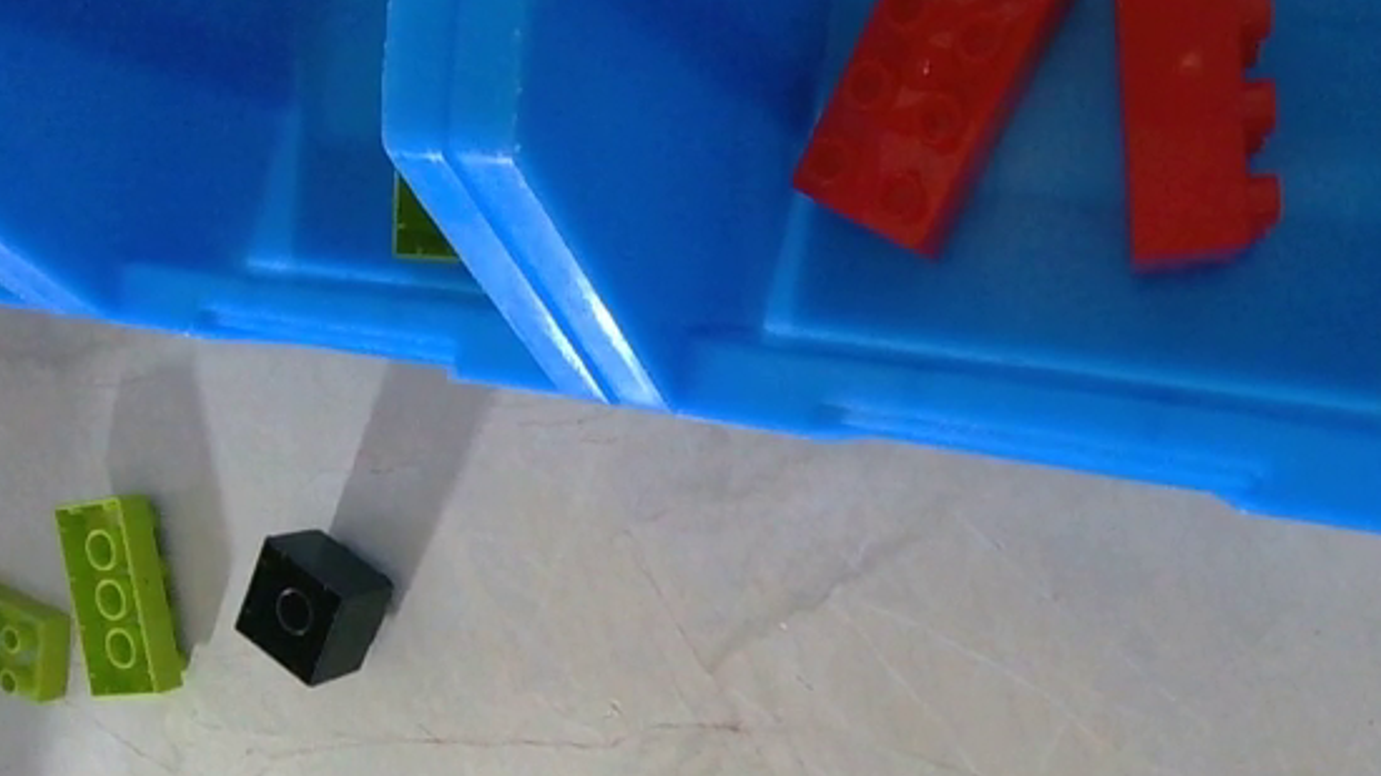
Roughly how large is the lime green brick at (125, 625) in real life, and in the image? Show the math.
Actual size ≈ 6.3 cm
Edges: (103, 501), (138, 694)
Size in the image = √((138 − 103)² + (694 − 501)²) = 196 px
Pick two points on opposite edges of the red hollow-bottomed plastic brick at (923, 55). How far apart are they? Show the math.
Actual size ≈ 3.4 cm
Edges: (868, 25), (1013, 104)
Size in the image = √((1013 − 868)² + (104 − 25)²) = 165 px
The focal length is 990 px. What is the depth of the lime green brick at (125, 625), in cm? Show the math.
Depth = focal length × actual size / size in the image = 990 × 6.3 / 196 = 31.8 cm
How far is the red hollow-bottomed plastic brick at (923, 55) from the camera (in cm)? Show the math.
Depth = focal length × actual size / size in the image = 990 × 3.4 / 165 = 20.4 cm
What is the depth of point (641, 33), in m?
0.149
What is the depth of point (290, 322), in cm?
21.8
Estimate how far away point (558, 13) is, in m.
0.131
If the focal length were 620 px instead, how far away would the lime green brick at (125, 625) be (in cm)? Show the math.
Depth = focal length × actual size / size in the image = 620 × 6.3 / 196 = 19.9 cm
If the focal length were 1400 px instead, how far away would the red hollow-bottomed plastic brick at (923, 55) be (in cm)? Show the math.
Depth = focal length × actual size / size in the image = 1400 × 3.4 / 165 = 28.8 cm
